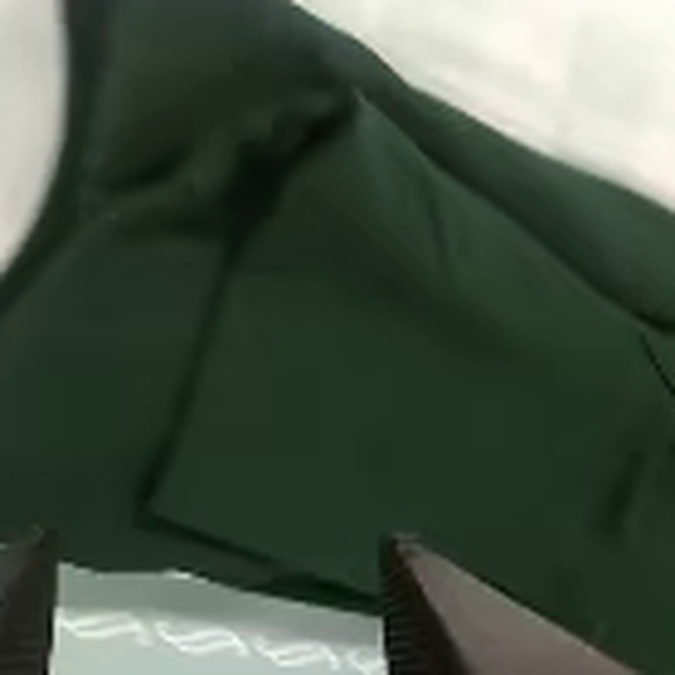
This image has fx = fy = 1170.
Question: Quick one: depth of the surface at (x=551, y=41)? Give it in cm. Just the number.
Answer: 42.4

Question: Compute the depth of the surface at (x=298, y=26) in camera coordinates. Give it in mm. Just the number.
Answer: 368

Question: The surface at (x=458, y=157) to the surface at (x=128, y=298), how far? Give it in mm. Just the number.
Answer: 128

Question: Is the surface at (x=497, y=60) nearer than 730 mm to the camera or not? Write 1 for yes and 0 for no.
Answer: 1

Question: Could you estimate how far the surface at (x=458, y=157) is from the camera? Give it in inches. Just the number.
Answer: 15.8

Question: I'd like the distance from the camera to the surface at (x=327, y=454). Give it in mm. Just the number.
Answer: 372

